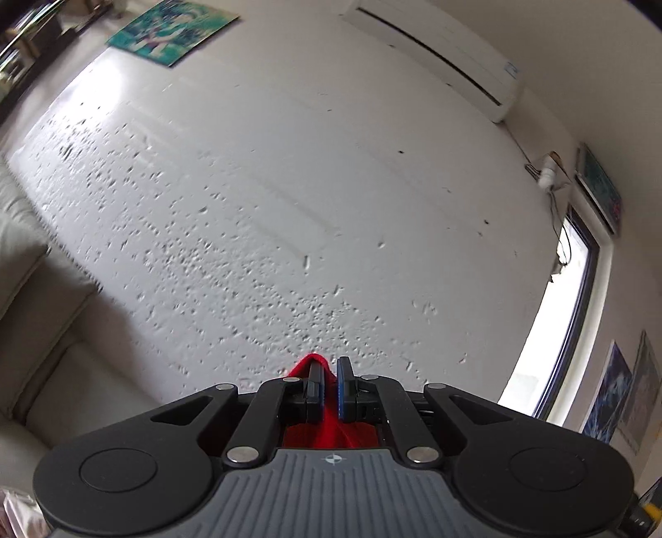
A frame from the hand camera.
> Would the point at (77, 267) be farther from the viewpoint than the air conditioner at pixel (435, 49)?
No.
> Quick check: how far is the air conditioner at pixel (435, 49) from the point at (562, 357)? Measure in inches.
Around 60.0 in.
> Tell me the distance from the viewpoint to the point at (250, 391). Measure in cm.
Around 78.1 cm.
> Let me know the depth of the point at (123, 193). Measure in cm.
Around 75.6 cm.
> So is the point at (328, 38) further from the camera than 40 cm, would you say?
Yes.
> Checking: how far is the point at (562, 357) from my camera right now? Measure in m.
Around 1.186 m.
